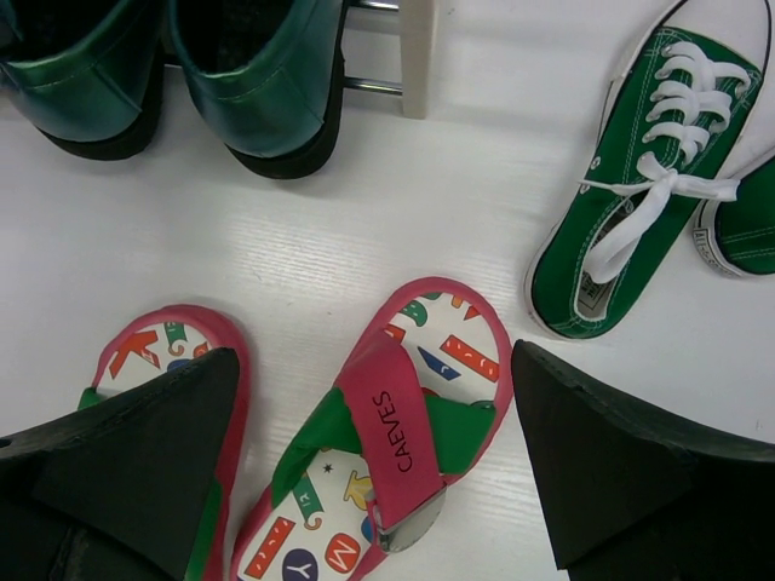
Is it untrue that the dark teal slip-on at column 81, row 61 is not right of the flip-flop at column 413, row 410?
1) yes
2) no
2
To get the green sneaker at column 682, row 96 closer to the gripper, should someone slide it left or right in the camera image?
1) left
2) right
1
To start with the leftmost of the two items in the image, which should the arm pick up, the green sneaker or the dark teal slip-on?
1) the dark teal slip-on
2) the green sneaker
1
